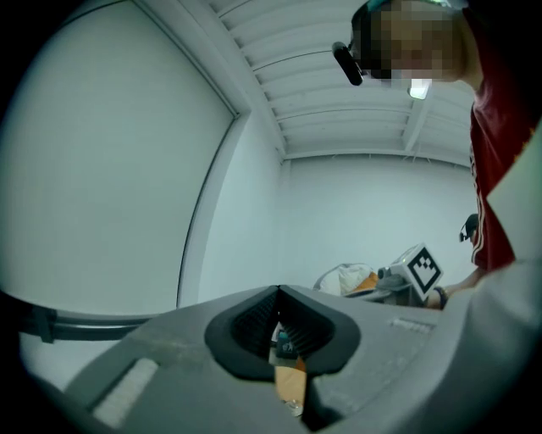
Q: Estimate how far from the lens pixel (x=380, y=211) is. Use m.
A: 1.37 m
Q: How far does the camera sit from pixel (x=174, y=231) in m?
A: 0.72 m
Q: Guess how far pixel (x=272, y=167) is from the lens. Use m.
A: 1.69 m
